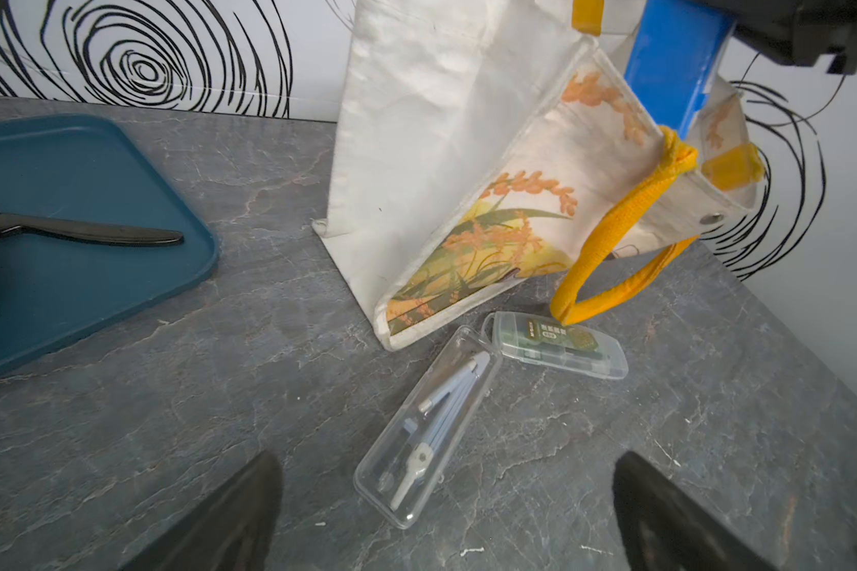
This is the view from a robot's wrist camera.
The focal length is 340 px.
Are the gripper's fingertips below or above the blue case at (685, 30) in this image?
below
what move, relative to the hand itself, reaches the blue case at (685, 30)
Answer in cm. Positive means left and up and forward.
-14.6, +11.5, +18.7
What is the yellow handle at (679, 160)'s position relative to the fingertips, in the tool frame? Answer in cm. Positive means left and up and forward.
-11.9, +5.4, +11.9
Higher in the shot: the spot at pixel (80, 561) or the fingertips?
the fingertips
